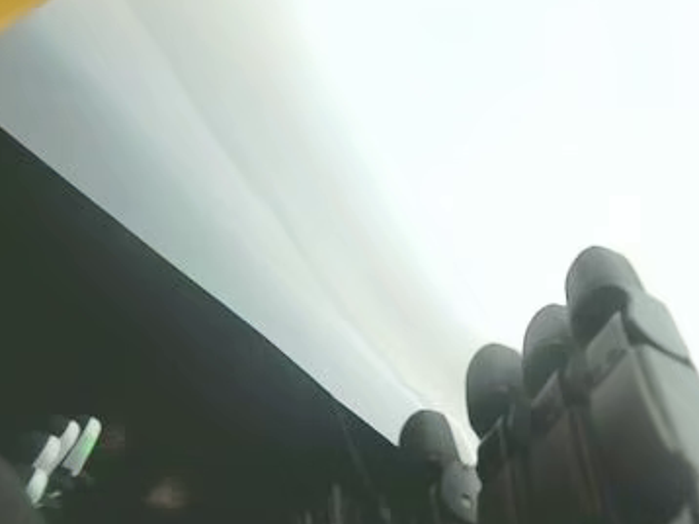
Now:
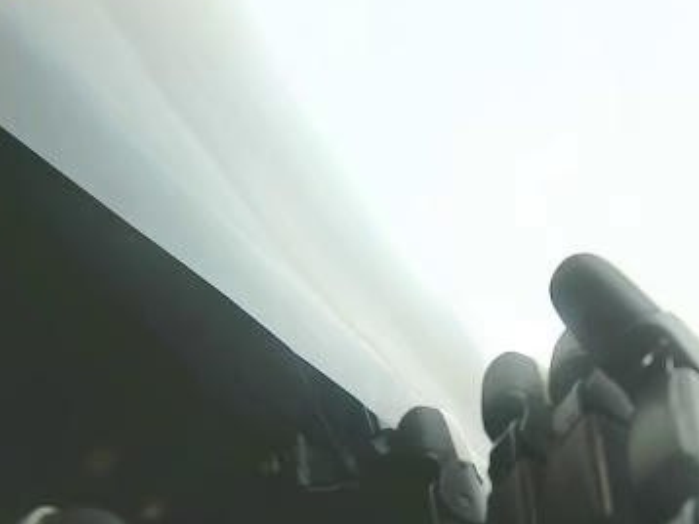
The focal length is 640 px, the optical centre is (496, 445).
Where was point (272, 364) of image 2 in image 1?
[309, 411]
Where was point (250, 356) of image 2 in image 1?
[287, 403]
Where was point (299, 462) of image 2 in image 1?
[333, 516]
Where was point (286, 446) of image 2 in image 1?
[319, 499]
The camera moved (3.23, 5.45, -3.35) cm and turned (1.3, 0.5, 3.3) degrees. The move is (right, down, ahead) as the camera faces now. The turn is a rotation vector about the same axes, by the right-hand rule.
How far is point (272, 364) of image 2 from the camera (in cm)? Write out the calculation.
Same point in image 1: (309, 411)
Lens distortion: small
With the camera's turn undone = (309, 411) rotated by (-1.3, -0.5, -3.3) degrees = (302, 436)
Parallax in y = 436 − 364 = 72 px
Pixels from centre = 436 − 445 = -9 px
Depth = (focal length × move down − pixels from centre × move ahead) / parallax = (640 × 5.45 − (-9) × (-3.35)) / 72 = (3488 − 30.15) / 72 = 3457.85 / 72 = 48.0 cm
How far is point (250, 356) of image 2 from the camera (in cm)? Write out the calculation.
Same point in image 1: (287, 403)
Lens distortion: small
With the camera's turn undone = (287, 403) rotated by (-1.3, -0.5, -3.3) degrees = (279, 430)
Parallax in y = 430 − 356 = 74 px
Pixels from centre = 430 − 445 = -15 px
Depth = (focal length × move down − pixels from centre × move ahead) / parallax = (640 × 5.45 − (-15) × (-3.35)) / 74 = (3488 − 50.25) / 74 = 3437.75 / 74 = 46.5 cm
